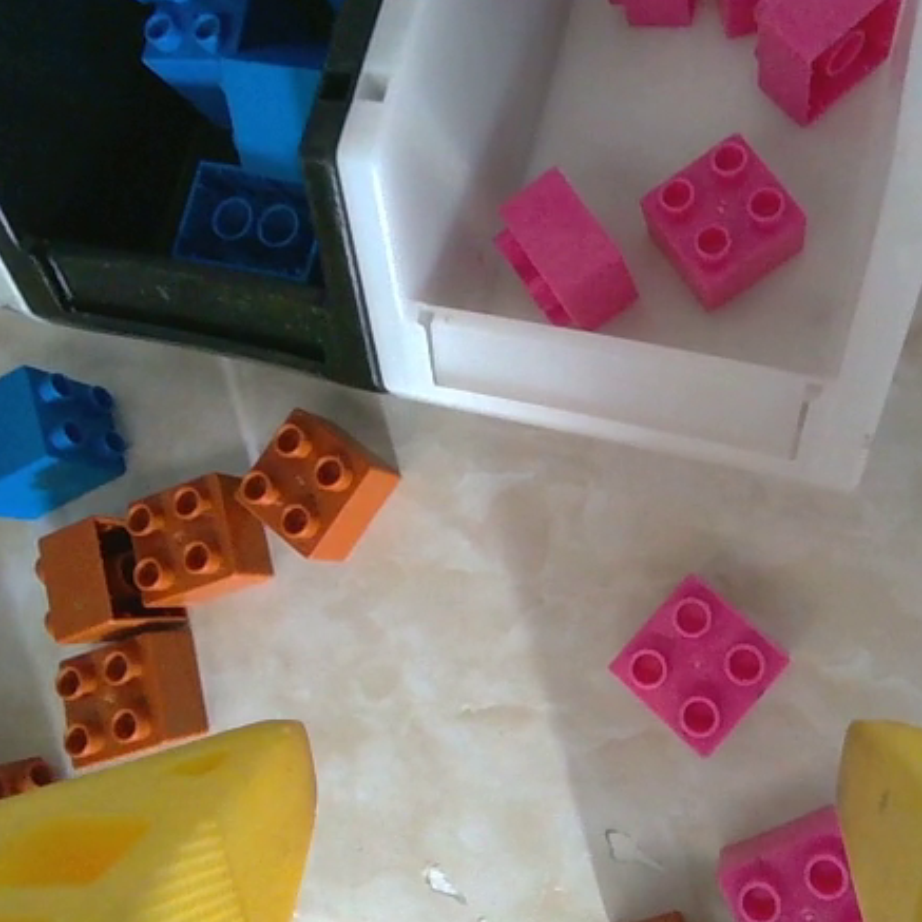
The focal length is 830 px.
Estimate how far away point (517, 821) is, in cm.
22.1
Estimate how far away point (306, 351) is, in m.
0.223
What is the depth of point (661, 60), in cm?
24.6
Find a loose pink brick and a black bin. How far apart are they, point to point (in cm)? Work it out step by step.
Loose pink brick: pixel (699, 663), depth ~ 20.0 cm
Black bin: pixel (171, 294), depth ~ 22.7 cm
Offset in the image plane ~ 16.9 cm
Depth offset = 22.7 - 20.0 = 2.7 cm
Total distance = sqrt(offset in the image plane**2 + depth offset**2) = sqrt(16.9**2 + 2.7**2) = 17.1 cm
